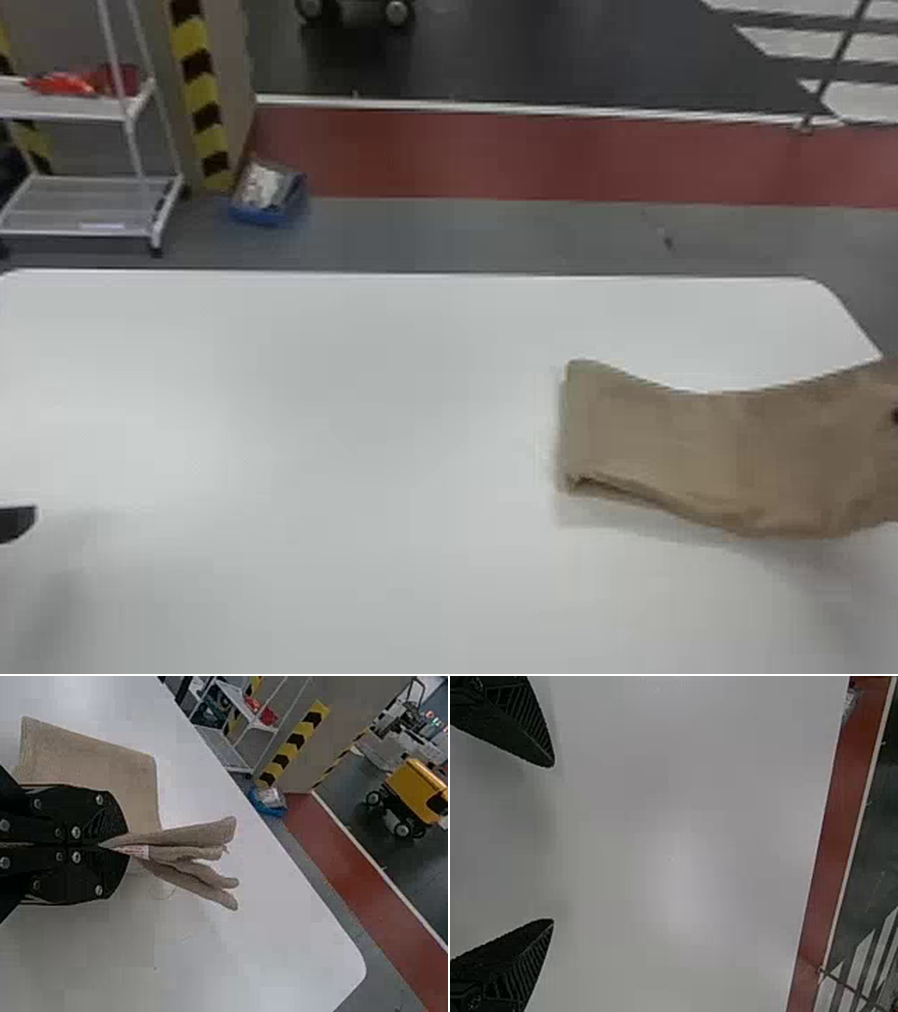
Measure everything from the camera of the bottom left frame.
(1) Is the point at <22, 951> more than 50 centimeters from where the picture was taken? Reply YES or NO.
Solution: NO
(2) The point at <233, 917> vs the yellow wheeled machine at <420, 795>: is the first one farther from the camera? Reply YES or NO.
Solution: NO
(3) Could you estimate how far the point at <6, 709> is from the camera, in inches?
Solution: 17.1 inches
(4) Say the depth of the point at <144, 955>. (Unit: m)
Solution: 0.307 meters
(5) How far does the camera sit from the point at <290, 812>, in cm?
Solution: 259.1 centimeters
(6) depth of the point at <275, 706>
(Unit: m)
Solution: 2.332 meters
